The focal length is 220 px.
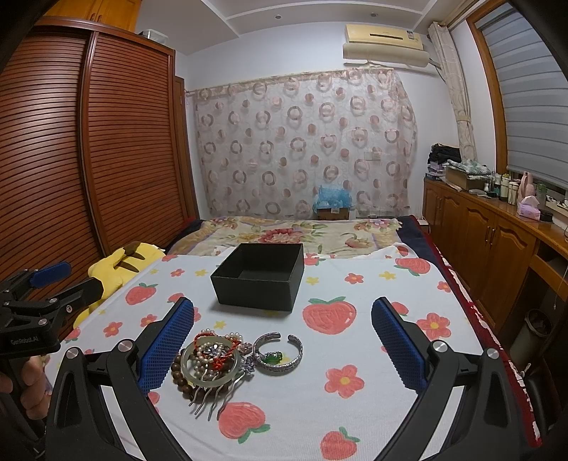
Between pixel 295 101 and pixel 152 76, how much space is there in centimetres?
138.8

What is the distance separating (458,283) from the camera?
690mm

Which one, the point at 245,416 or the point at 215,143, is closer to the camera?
the point at 245,416

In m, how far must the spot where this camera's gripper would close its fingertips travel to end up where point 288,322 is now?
0.19

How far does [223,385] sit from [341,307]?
0.675ft

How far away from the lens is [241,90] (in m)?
1.87

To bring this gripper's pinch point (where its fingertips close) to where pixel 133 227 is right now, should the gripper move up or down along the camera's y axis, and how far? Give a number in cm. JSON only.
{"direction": "up", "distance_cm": 10.0}

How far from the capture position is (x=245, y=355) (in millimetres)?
248

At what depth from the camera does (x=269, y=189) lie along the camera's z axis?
224.6 centimetres

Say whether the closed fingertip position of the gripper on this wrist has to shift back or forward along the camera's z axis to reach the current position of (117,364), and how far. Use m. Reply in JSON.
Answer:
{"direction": "back", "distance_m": 0.080}

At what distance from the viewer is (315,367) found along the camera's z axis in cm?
22.3

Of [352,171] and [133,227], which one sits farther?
[352,171]

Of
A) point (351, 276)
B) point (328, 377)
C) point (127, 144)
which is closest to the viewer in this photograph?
point (328, 377)

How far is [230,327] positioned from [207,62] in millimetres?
2741

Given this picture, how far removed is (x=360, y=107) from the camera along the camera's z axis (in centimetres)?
174.1

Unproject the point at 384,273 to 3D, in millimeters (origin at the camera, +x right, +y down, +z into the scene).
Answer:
(191, 65, 379)

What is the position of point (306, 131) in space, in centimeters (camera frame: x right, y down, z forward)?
(23.0, -106.4, 195.6)

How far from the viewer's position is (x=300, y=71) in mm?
1714

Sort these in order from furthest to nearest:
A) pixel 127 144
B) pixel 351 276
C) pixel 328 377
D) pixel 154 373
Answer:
pixel 127 144 → pixel 351 276 → pixel 328 377 → pixel 154 373

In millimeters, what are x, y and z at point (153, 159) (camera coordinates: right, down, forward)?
(-769, -475, 1072)

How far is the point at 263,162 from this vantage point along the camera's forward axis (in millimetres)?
2146

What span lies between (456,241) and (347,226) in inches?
37.52

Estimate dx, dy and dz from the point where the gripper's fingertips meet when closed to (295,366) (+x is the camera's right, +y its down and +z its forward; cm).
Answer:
(1.4, 11.4, 9.8)

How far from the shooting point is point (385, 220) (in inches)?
55.68

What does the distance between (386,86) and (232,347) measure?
236.6 centimetres

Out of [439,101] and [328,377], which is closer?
[328,377]

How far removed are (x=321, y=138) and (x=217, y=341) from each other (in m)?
2.10
